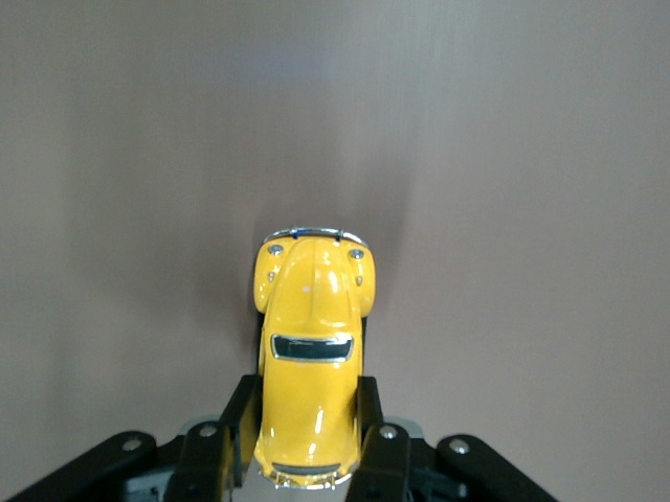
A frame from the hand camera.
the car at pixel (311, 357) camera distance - 6 inches
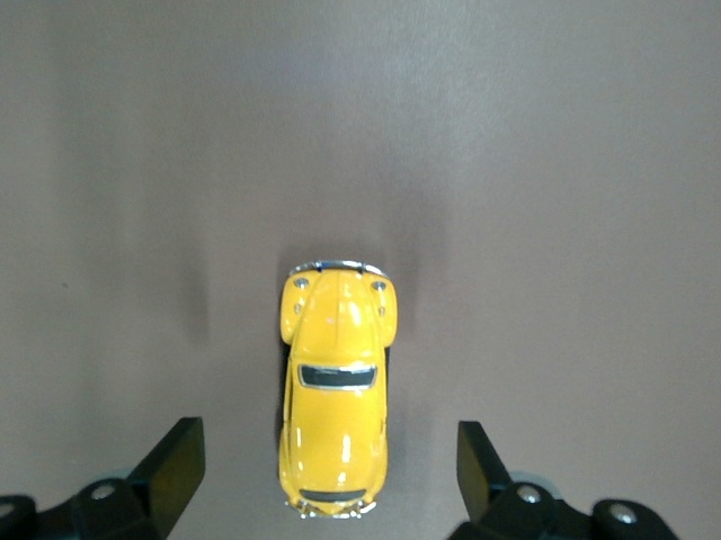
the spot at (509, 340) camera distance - 8 inches
